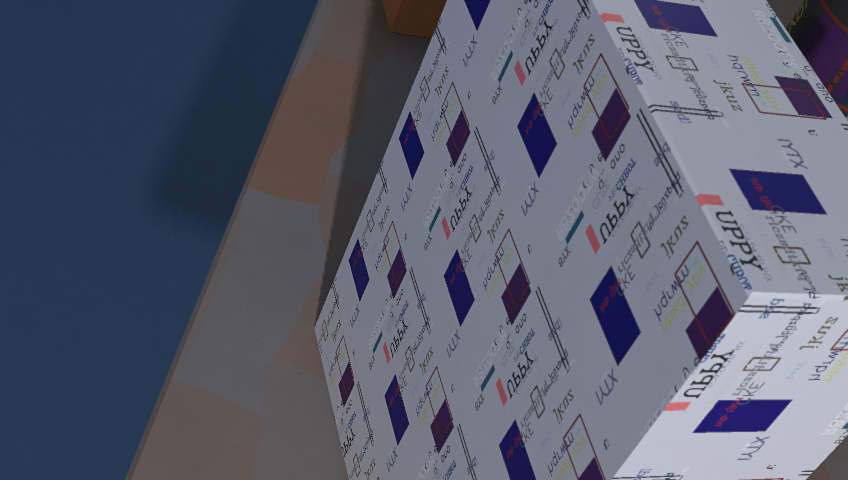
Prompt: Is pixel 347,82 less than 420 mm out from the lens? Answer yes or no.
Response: No.

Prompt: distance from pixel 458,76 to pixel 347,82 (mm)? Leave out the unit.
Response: 237

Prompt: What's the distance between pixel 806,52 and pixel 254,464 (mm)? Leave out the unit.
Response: 344

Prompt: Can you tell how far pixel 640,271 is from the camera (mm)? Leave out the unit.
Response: 271

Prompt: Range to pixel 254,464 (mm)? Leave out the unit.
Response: 428

